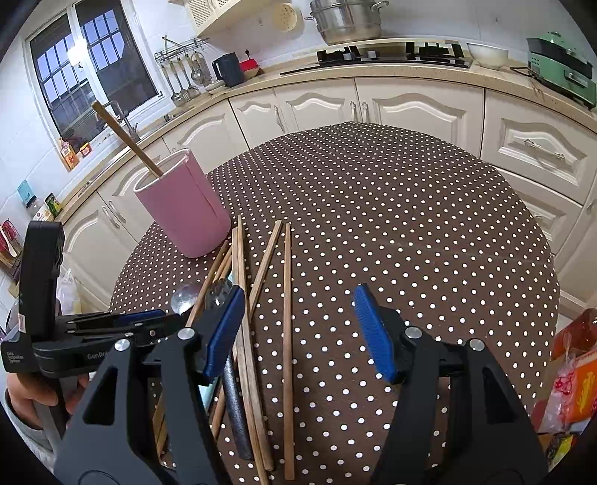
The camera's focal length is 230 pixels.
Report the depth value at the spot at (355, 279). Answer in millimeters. 183 millimeters
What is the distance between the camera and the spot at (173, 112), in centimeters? 130.6 centimeters
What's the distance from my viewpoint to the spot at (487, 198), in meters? 0.192 meters
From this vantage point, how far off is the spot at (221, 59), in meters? 1.079 meters
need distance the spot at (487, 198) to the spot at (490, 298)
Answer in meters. 0.125 meters
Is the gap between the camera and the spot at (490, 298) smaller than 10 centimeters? No
